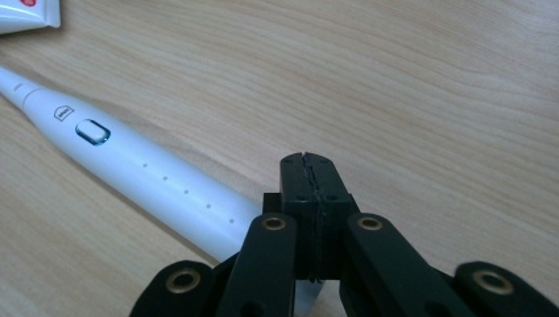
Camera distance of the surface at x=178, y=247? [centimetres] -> ~11.9 centimetres
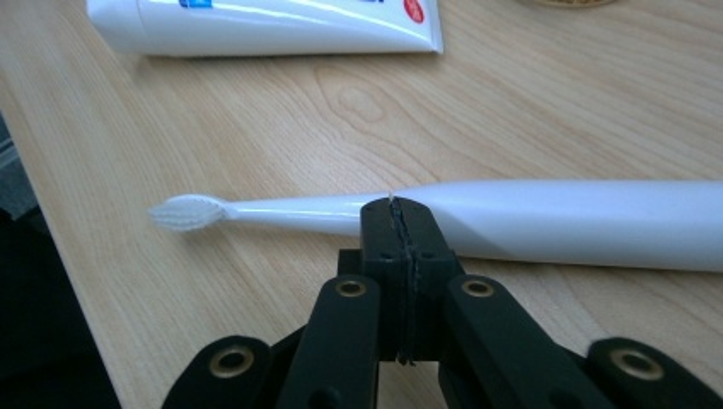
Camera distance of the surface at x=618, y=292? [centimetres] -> ~10.9 centimetres
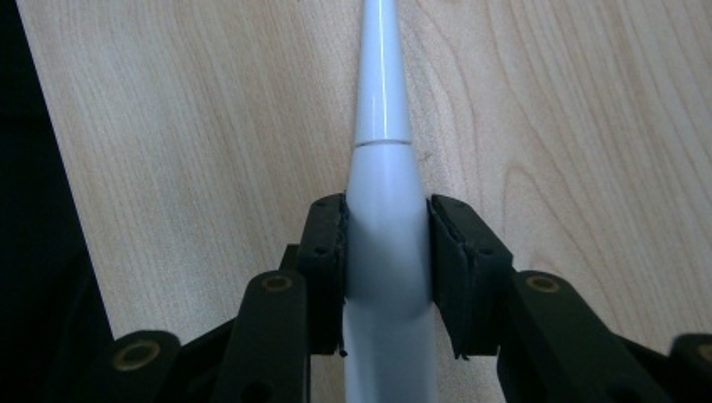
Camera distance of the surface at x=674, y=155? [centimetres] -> ~10.9 centimetres
